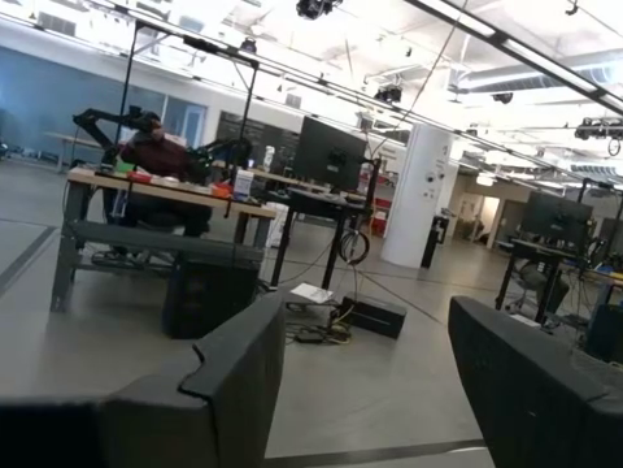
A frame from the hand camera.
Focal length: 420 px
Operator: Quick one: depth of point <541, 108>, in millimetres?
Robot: Depth: 4788 mm.
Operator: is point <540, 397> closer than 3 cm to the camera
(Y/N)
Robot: N
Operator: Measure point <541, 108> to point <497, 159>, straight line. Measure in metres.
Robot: 0.739 m or so.
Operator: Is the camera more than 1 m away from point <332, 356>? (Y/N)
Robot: Y
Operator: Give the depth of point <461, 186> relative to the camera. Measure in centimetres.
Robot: About 525.6 cm.
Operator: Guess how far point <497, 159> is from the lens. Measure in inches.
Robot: I'd estimate 198.6 in.
